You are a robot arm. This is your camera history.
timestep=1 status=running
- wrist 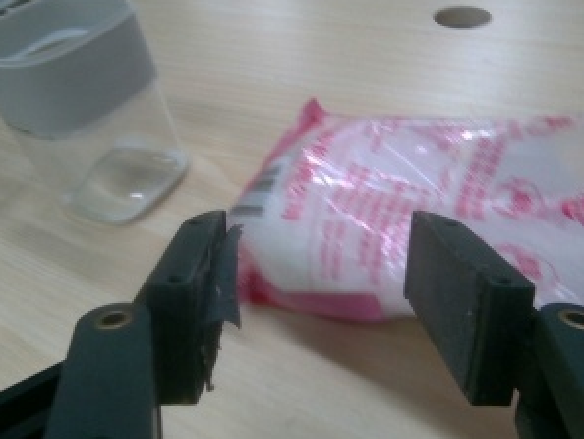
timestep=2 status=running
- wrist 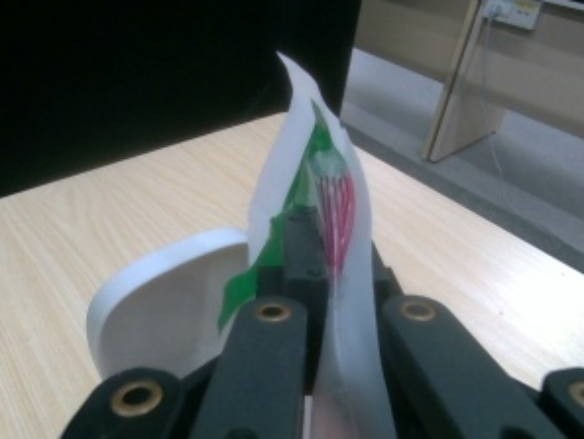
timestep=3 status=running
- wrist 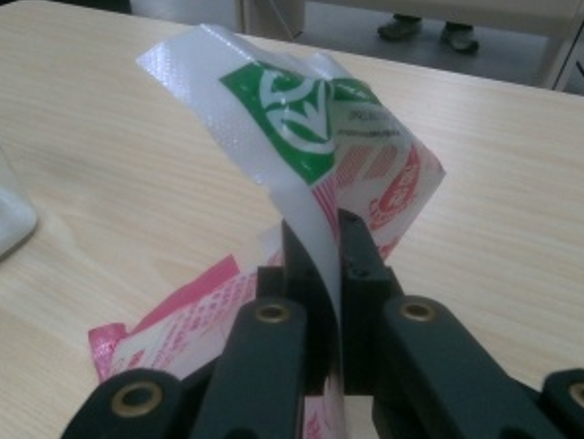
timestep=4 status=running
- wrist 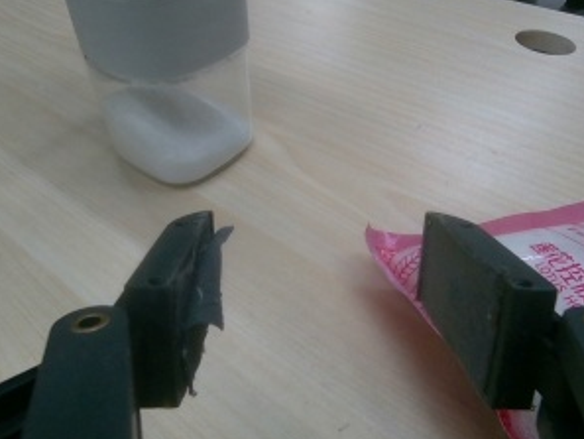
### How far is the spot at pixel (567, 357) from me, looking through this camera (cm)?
6.5cm

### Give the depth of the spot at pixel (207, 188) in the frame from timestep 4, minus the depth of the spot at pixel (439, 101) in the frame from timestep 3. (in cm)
-15.9cm

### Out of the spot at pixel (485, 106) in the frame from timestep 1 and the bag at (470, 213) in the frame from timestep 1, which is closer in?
the bag at (470, 213) in the frame from timestep 1

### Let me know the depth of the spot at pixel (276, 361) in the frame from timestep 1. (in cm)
18.4cm

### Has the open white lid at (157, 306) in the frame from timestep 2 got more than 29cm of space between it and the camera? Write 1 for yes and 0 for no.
0

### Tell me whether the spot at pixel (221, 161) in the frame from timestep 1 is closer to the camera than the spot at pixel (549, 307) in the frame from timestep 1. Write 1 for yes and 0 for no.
0

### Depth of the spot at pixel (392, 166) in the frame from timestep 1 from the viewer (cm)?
18.6cm

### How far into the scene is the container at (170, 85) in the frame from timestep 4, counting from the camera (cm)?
19.3cm

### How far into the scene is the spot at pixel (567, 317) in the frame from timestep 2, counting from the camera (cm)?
38.3cm

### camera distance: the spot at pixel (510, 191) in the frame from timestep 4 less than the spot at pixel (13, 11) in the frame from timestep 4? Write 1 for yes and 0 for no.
1

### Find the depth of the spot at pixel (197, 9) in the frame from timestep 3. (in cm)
234.9cm

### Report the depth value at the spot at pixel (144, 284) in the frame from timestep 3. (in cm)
24.3cm

